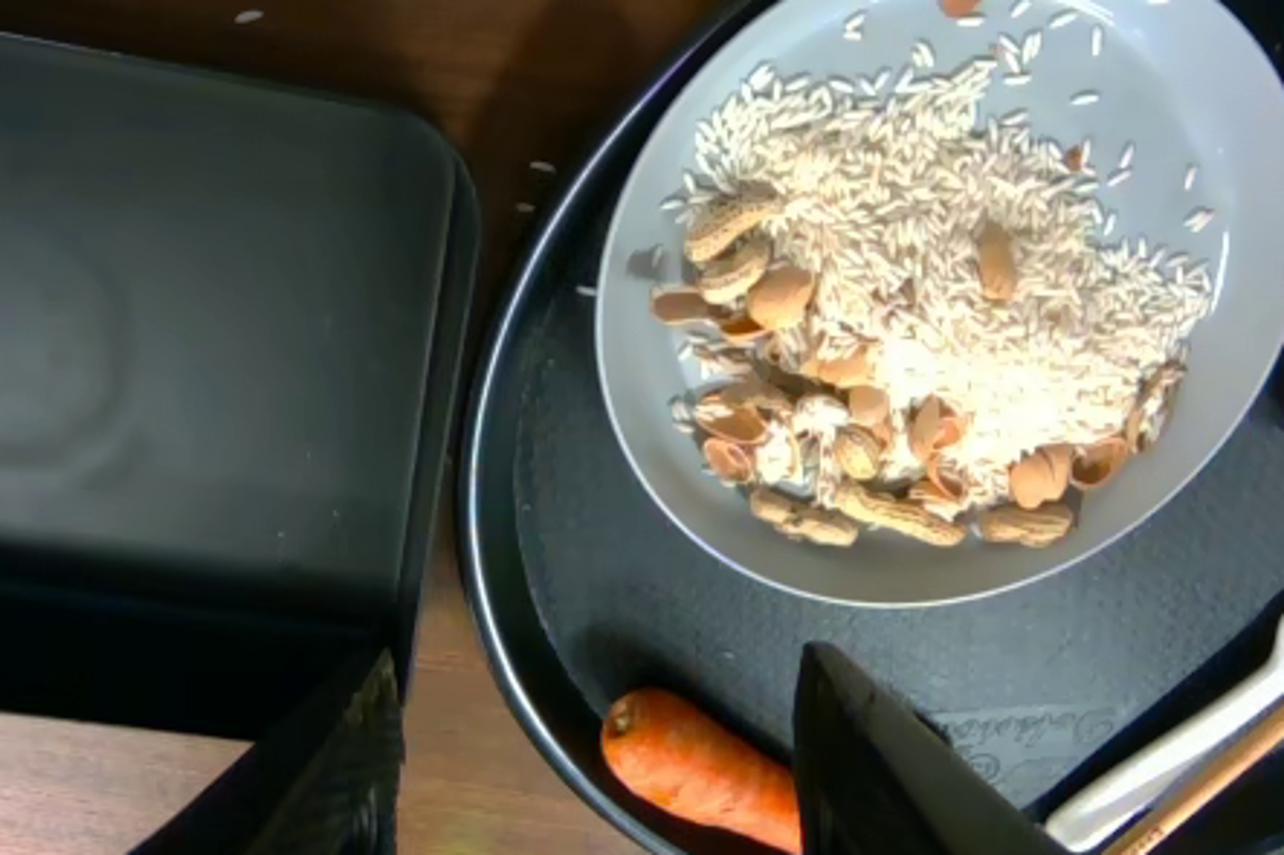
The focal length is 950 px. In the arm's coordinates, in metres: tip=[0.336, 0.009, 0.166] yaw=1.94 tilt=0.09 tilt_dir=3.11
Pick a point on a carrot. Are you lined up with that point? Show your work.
Carrot: at (682, 763)
Spot straight below the gripper: (581, 262)
Offset right in the image ≈ 0.031 m
Offset up in the image ≈ -0.160 m
Image right, in the arm's axes = (cos(yaw), sin(yaw)) = (cos(1.94), sin(1.94)) = (-0.361, 0.933)
Image up, in the arm's axes = (-sin(yaw), cos(yaw)) = (-0.933, -0.361)
Move = offset right × image right + offset up × image up = 0.031 × (-0.361, 0.933) + (-0.160) × (-0.933, -0.361) = (0.138, 0.087) m
New position = tip + move = (0.336, 0.009) + (0.138, 0.087) = (0.474, 0.096) m
Length of the move = √(0.138² + 0.087²) = 0.163 m
Lined up (within 0.02 m)? 0.163 ≥ 0.02, so no
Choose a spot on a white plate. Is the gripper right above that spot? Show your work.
White plate: at (1178, 73)
Spot straight below the gripper: (581, 262)
Offset right in the image ≈ 0.150 m
Offset up in the image ≈ 0.048 m
Image right, in the arm's axes = (cos(yaw), sin(yaw)) = (cos(1.94), sin(1.94)) = (-0.361, 0.933)
Image up, in the arm's axes = (-sin(yaw), cos(yaw)) = (-0.933, -0.361)
Move = offset right × image right + offset up × image up = 0.150 × (-0.361, 0.933) + 0.048 × (-0.933, -0.361) = (-0.099, 0.123) m
New position = tip + move = (0.336, 0.009) + (-0.099, 0.123) = (0.237, 0.132) m
Length of the move = √((-0.099)² + 0.123²) = 0.158 m
Lined up (within 0.02 m)? 0.158 ≥ 0.02, so no
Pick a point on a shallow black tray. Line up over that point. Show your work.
Shallow black tray: at (76, 273)
Spot straight below the gripper: (581, 262)
Offset right in the image ≈ -0.139 m
Offset up in the image ≈ -0.006 m
Image right, in the arm's axes = (cos(yaw), sin(yaw)) = (cos(1.94), sin(1.94)) = (-0.361, 0.933)
Image up, in the arm's axes = (-sin(yaw), cos(yaw)) = (-0.933, -0.361)
Move = offset right × image right + offset up × image up = -0.139 × (-0.361, 0.933) + (-0.006) × (-0.933, -0.361) = (0.056, -0.128) m
New position = tip + move = (0.336, 0.009) + (0.056, -0.128) = (0.392, -0.119) m
Length of the move = √(0.056² + (-0.128)²) = 0.140 m
Lined up to begin with (within 0.02 m)? 0.140 ≥ 0.02, so no
